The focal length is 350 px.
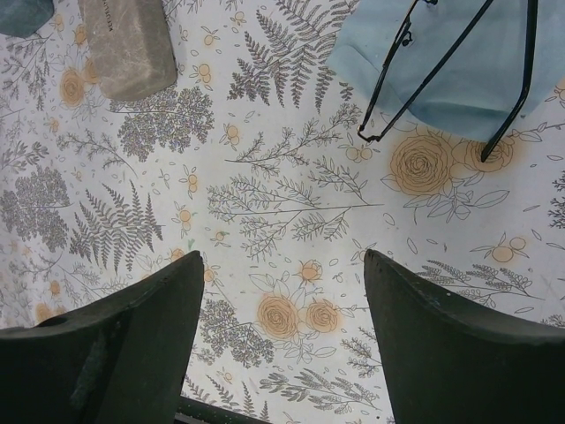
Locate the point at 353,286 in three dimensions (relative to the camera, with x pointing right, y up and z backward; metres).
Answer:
(0.052, -0.055, -0.268)

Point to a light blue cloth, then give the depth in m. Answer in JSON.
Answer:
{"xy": [468, 63], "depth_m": 0.211}

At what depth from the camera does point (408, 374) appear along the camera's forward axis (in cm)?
9.7

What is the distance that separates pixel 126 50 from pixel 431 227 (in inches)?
10.98

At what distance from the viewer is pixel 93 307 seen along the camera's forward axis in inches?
3.43

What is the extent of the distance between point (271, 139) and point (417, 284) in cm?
20.3

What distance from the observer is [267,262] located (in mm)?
299

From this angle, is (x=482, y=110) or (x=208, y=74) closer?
(x=482, y=110)

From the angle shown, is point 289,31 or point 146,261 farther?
point 146,261

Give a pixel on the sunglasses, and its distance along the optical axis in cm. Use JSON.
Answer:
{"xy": [427, 78], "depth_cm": 21.1}

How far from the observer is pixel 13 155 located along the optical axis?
437 millimetres

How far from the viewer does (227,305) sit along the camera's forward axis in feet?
1.064

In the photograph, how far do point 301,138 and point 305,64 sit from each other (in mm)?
54

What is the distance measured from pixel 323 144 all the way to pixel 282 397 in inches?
8.95

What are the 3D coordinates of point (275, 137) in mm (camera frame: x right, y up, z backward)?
(-8, 63, -277)

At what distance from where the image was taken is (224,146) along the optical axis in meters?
0.299

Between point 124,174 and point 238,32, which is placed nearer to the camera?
point 238,32

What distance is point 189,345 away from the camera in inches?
4.93

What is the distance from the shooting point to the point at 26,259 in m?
0.459
